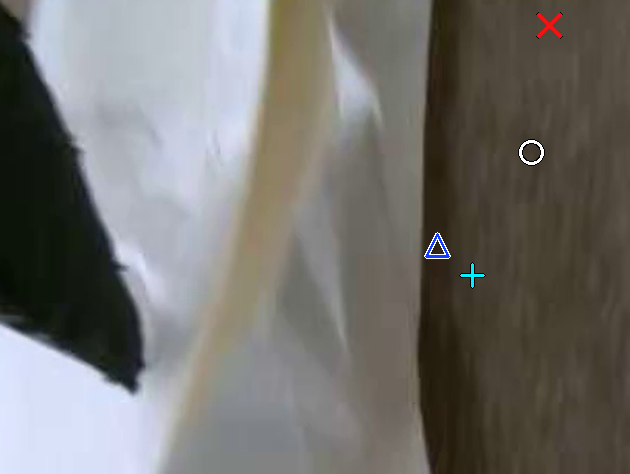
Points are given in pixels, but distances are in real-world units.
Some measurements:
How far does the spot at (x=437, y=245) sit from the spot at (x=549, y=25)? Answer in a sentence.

The direct distance between the spot at (x=549, y=25) and the spot at (x=437, y=245) works out to 4.5 centimetres.

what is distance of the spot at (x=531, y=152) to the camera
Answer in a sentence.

The spot at (x=531, y=152) lies at roughly 15.6 centimetres from the camera.

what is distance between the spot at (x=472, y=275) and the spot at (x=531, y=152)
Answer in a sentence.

From the spot at (x=472, y=275) to the spot at (x=531, y=152) it is 2.3 centimetres.

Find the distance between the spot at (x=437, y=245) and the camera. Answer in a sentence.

Measured from the camera, the spot at (x=437, y=245) is 16.1 centimetres away.

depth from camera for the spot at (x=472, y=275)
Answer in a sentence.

The spot at (x=472, y=275) appears at a camera distance of 15.3 centimetres.

